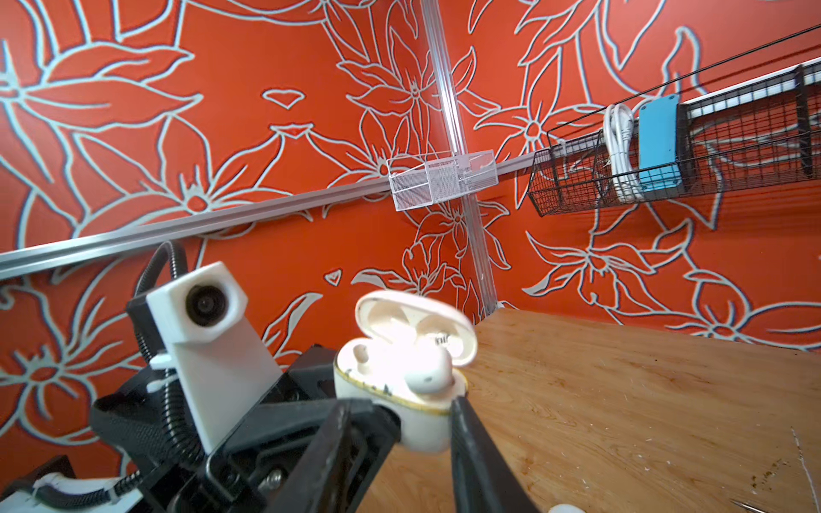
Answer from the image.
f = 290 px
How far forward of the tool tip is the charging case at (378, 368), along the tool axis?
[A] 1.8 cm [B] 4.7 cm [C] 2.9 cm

[A]

